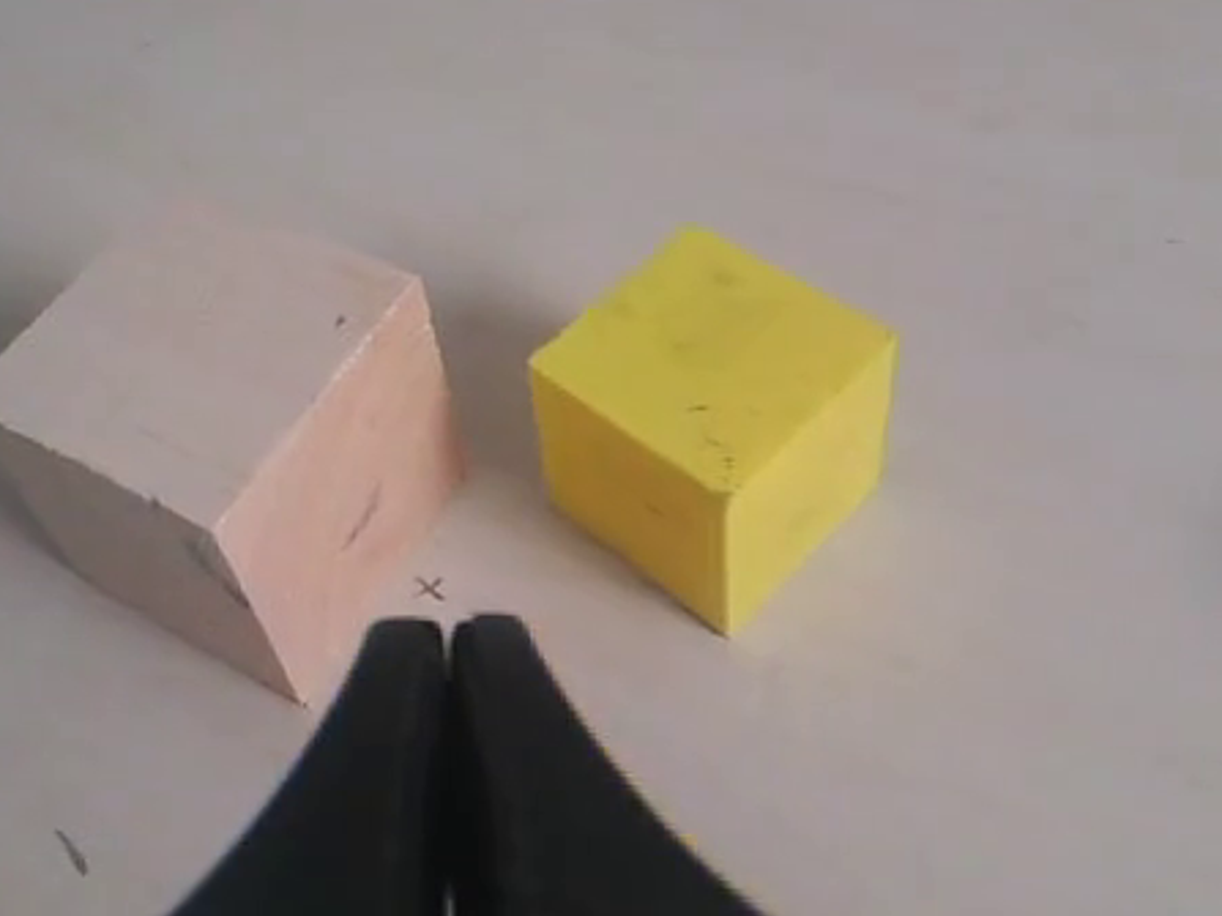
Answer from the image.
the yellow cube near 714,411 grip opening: 86 millimetres.
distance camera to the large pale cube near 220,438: 293 millimetres.
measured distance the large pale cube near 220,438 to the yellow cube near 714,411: 110 millimetres.
